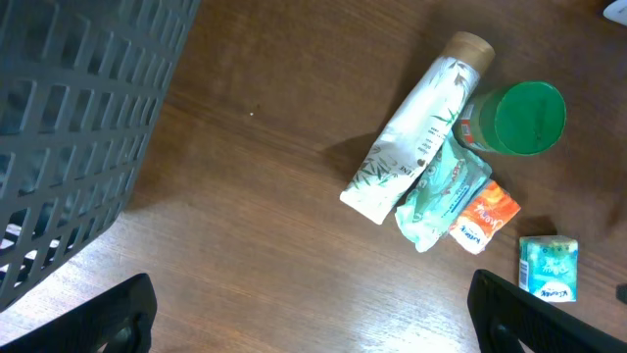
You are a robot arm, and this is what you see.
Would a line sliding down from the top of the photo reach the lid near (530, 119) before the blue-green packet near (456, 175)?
Yes
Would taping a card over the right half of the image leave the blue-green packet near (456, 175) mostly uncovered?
No
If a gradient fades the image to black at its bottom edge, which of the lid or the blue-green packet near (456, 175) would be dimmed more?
The blue-green packet
